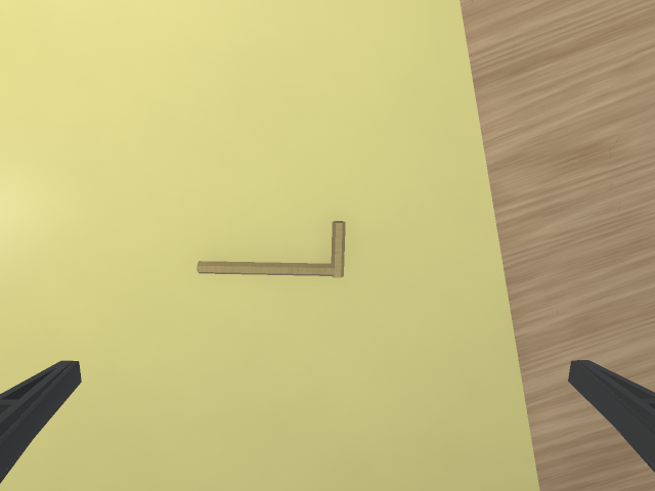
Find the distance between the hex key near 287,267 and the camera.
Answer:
27.0 cm
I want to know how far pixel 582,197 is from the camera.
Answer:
27.4 cm
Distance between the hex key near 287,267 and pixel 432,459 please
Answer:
15.4 cm
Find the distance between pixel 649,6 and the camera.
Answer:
25.3 cm
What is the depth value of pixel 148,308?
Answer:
28.0 cm
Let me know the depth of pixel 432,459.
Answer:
30.7 cm
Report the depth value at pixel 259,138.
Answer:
26.0 cm
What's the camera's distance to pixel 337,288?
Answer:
28.0 cm
